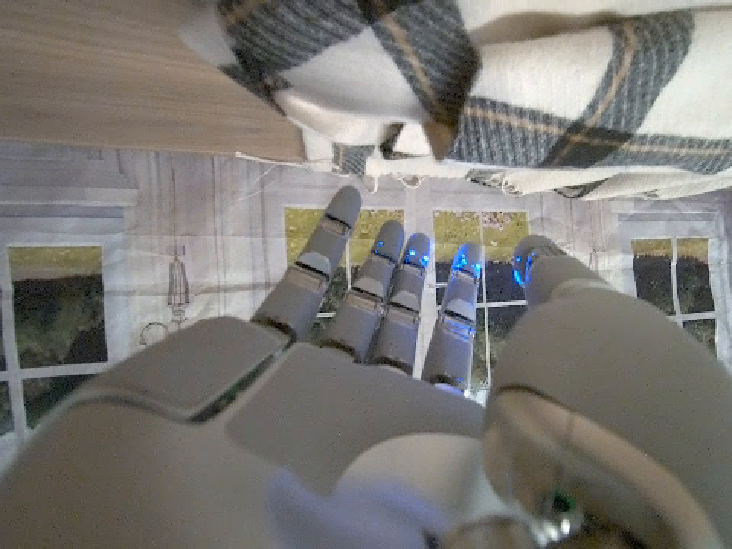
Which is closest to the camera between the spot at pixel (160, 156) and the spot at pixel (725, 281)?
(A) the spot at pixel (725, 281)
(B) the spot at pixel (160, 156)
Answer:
(B)
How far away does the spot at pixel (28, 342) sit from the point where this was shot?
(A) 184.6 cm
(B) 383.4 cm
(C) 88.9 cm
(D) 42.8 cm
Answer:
(D)
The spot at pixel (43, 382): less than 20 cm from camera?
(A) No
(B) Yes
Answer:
(A)
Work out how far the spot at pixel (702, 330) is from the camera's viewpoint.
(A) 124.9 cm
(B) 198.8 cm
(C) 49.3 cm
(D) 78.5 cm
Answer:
(C)
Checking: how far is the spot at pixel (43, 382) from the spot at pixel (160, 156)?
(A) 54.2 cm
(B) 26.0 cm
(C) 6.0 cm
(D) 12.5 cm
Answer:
(B)
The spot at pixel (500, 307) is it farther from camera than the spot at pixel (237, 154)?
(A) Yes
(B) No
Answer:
(A)
